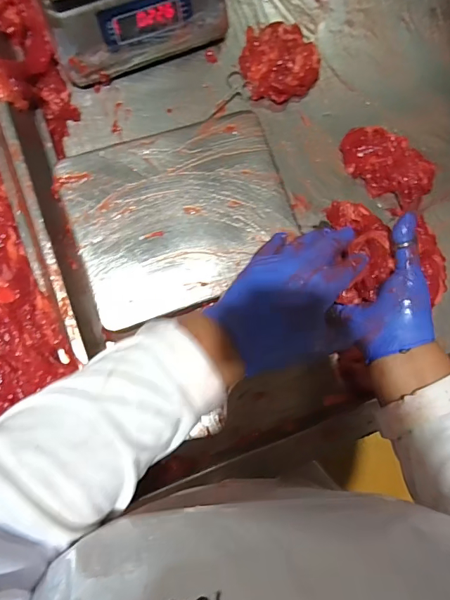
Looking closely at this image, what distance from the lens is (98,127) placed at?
56.1 centimetres

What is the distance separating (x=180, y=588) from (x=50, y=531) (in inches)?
3.46

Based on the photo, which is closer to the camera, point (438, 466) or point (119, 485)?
point (119, 485)

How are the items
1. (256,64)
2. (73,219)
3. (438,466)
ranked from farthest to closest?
(256,64) → (73,219) → (438,466)

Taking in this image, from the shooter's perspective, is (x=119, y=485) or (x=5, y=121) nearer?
(x=119, y=485)

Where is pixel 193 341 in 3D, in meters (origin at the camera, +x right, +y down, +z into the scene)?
(-0.022, 0.028, 0.277)

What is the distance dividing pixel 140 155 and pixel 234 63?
0.273 metres

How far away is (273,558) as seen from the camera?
19.6 cm

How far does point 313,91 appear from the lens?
0.592m

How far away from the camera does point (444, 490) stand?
1.091ft

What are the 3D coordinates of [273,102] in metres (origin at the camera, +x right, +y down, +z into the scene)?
(0.071, -0.286, 0.582)

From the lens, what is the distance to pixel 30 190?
0.463 m

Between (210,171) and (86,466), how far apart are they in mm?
306

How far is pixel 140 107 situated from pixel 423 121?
0.420 metres

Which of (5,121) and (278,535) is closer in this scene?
(278,535)

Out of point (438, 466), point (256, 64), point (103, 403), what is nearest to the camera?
point (103, 403)

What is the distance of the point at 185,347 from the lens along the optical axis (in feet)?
0.899

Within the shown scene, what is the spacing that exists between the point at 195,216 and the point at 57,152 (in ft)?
0.805

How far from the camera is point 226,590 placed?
0.177 metres

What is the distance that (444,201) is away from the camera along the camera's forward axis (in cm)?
57.9

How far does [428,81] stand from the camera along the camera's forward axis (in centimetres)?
61.5

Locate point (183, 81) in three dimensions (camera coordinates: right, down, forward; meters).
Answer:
(-0.061, -0.318, 0.583)

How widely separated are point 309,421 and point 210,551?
1.069 feet
